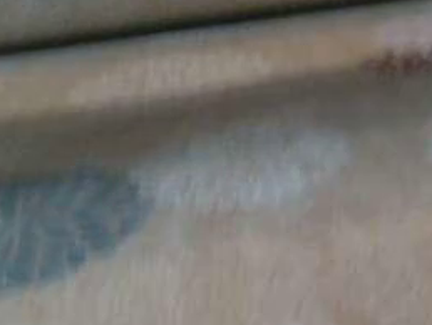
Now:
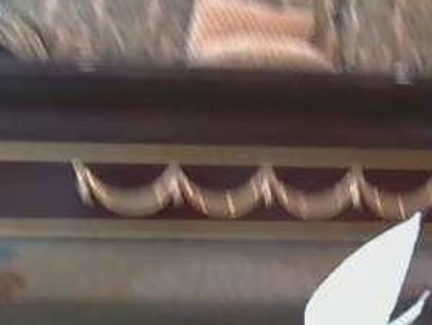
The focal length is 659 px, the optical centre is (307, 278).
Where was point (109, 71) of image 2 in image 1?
out of view
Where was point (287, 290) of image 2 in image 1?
[238, 75]
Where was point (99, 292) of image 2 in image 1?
[33, 108]
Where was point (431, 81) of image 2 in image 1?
out of view
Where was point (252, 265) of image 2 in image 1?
[196, 57]
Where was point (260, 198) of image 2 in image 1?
out of view
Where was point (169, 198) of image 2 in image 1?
out of view
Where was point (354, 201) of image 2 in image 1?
out of view
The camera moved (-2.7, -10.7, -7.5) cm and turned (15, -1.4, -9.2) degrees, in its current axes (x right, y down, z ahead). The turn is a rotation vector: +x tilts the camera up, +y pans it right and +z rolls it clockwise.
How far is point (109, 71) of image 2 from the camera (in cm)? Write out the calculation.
Same point in image 1: out of view, so can't triangulate
Depth by eye ≈ 72.0 cm
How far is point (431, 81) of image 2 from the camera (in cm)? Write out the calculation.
Same point in image 1: out of view, so can't triangulate
Depth by eye ≈ 75.2 cm
